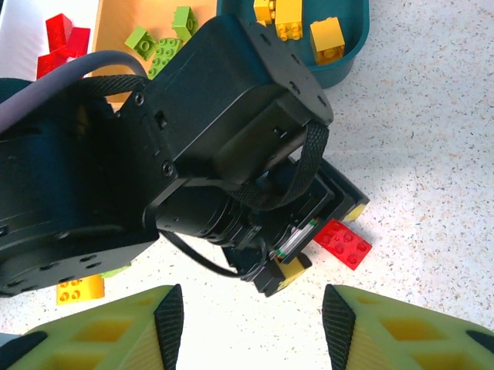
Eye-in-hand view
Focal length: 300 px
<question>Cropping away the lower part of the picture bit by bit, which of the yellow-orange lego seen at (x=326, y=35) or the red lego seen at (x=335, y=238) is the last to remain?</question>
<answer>the yellow-orange lego</answer>
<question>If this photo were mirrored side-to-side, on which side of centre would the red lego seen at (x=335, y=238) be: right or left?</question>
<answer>left</answer>
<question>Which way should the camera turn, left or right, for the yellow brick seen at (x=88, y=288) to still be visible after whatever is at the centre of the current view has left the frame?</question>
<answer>left</answer>
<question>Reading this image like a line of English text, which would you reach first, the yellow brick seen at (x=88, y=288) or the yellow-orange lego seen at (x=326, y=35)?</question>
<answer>the yellow brick</answer>
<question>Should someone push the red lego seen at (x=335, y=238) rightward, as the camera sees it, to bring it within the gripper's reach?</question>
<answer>no</answer>
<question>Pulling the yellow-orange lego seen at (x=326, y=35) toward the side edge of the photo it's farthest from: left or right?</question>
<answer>left</answer>
